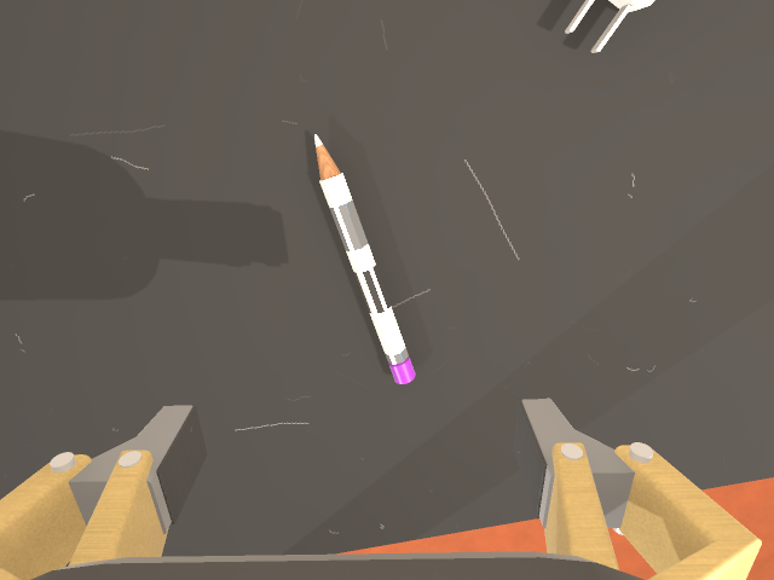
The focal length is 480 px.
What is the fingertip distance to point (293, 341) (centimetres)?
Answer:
12.2 centimetres
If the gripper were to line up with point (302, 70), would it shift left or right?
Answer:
left
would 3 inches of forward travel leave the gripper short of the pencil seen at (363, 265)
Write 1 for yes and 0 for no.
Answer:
1
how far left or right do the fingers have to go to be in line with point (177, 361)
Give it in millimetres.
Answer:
left by 102 millimetres
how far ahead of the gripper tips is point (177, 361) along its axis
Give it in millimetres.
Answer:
109 millimetres
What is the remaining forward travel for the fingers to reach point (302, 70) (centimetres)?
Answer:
11.5 centimetres
